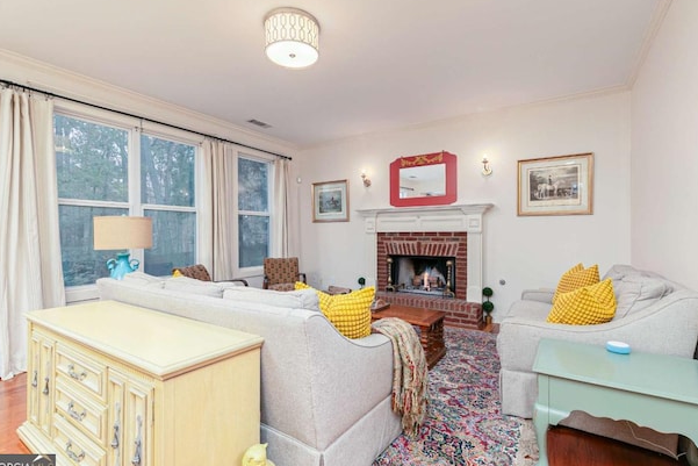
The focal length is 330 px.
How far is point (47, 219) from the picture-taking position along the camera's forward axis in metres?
3.15

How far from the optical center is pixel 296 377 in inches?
55.7

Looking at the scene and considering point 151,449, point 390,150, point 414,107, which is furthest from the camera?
point 390,150

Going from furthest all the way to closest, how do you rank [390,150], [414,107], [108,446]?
[390,150], [414,107], [108,446]

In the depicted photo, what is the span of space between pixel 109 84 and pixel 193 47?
4.52 feet

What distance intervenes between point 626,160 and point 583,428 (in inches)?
119

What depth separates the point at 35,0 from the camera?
2.29 metres

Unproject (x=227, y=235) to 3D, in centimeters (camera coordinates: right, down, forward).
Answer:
(-172, 3, 475)

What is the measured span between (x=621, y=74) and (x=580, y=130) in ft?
2.18

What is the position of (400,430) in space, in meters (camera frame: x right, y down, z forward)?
(0.30, 1.16, 1.97)

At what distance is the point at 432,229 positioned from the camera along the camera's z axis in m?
4.74

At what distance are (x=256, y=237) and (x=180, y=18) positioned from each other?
3.45 m

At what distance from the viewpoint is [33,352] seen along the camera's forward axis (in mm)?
1901

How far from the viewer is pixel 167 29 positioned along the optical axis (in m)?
2.58

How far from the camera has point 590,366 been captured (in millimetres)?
1551

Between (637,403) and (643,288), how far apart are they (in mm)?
938

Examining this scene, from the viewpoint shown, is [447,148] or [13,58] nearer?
[13,58]

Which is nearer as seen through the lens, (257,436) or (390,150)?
(257,436)

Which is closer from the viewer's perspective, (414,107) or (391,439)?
(391,439)

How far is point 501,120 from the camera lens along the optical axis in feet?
14.0

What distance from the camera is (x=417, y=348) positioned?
202 centimetres

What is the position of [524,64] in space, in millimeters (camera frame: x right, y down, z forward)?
(1639, -1573, 3091)

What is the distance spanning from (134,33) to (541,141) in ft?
14.1
